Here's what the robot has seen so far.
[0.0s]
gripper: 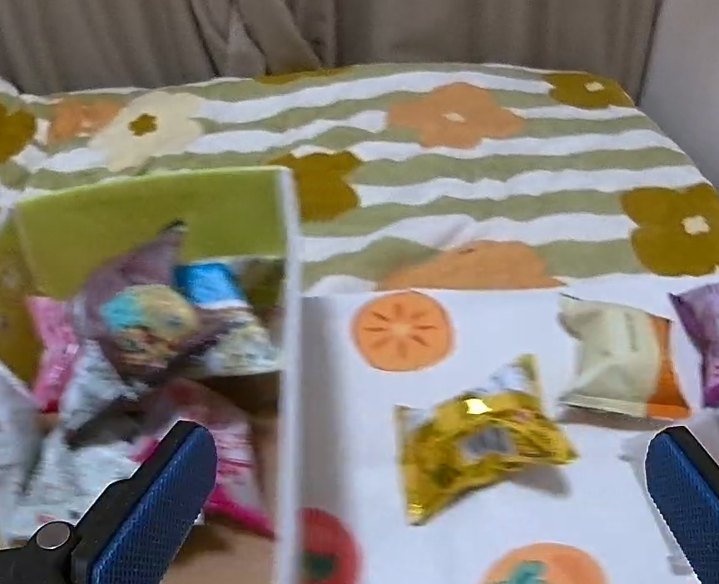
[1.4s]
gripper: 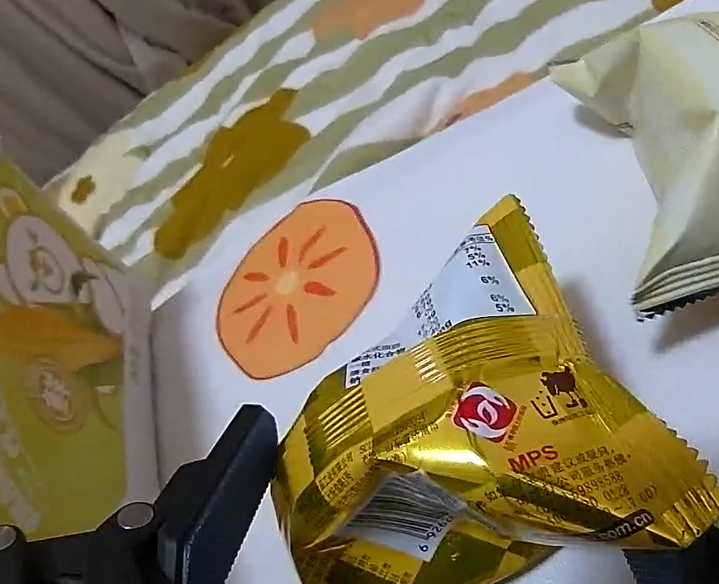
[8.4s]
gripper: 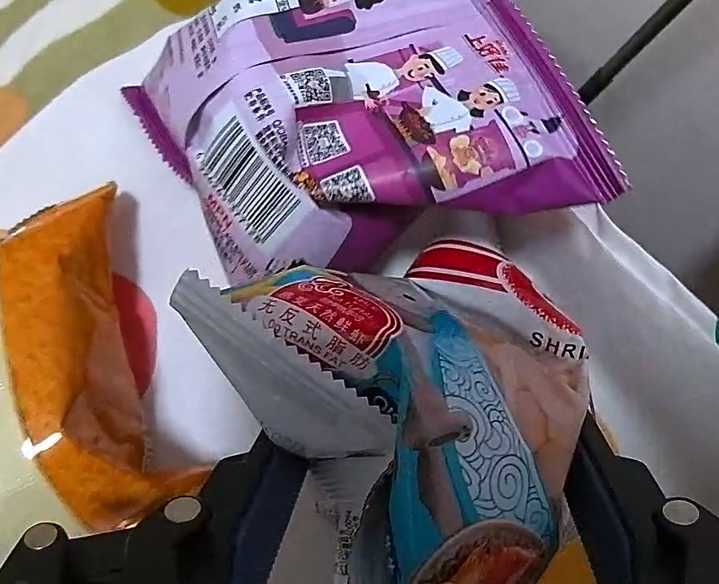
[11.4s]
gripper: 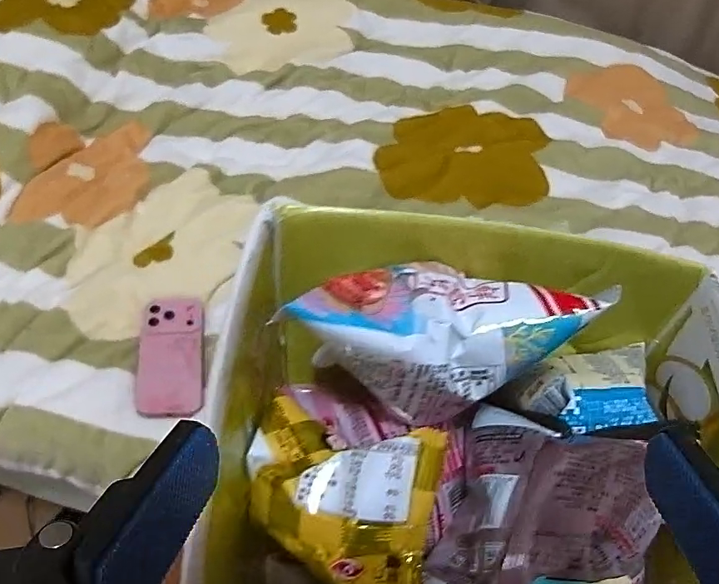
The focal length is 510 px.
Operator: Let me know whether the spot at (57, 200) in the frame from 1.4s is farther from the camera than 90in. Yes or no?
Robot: no
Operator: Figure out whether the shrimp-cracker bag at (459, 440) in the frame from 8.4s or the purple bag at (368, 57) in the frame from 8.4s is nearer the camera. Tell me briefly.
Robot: I'd say the shrimp-cracker bag.
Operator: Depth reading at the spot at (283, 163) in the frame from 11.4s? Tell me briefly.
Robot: Somewhere near 27.3in.
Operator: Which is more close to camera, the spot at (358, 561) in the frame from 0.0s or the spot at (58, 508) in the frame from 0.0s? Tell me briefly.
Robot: It's the spot at (58, 508) in the frame from 0.0s.
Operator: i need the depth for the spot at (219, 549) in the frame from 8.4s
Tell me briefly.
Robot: The depth is 2.8in.
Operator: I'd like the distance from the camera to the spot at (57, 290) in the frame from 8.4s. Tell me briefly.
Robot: 4.6in, roughly.
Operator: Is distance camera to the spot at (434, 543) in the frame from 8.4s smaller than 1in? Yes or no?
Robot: no
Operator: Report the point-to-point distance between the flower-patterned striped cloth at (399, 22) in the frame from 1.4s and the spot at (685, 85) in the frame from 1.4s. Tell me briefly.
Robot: ~27.2in
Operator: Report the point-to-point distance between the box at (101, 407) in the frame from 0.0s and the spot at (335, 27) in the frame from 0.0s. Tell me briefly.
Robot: About 50.4in apart.
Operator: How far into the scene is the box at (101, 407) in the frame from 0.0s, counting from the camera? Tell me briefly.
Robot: It's about 10.2in away.
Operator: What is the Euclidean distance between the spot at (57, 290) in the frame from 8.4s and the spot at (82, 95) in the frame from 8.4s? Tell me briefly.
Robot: roughly 4.2in
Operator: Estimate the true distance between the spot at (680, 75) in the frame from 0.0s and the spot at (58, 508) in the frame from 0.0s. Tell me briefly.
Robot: Roughly 57.6in in a straight line.
